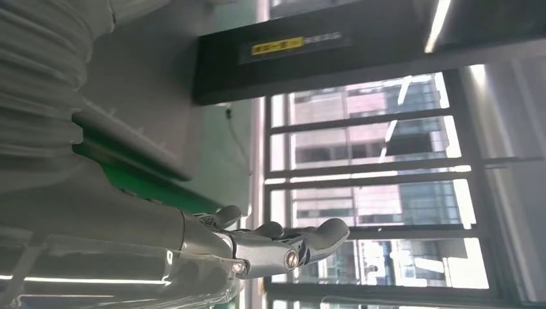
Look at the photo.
- proximity winner point (343, 214) vs point (86, 147): point (86, 147)
- point (226, 200) depth estimate: 656 millimetres
